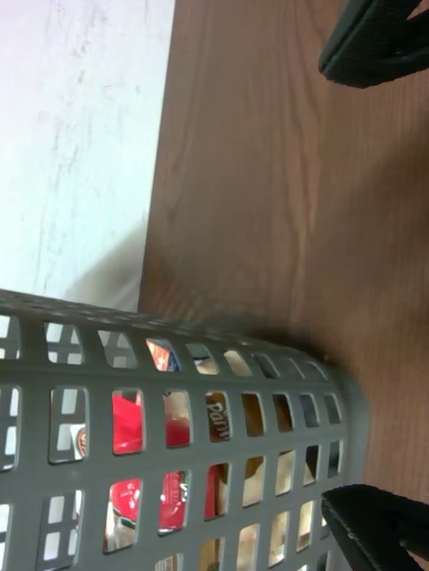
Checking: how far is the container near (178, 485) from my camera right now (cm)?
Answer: Roughly 16.4 centimetres from the viewpoint.
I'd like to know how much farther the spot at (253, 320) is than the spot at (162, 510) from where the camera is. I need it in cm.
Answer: Estimated 21.9 centimetres.
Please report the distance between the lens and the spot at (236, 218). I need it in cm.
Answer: The depth is 42.1 centimetres.
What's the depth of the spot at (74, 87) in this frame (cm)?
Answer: That's 54.3 centimetres.
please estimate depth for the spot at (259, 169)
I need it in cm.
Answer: 39.8 centimetres or so.
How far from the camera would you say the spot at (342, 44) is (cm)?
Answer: That's 8.1 centimetres.
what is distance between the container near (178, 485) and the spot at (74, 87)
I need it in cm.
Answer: About 55.8 centimetres apart.
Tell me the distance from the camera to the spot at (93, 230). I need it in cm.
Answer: It's about 57.4 centimetres away.
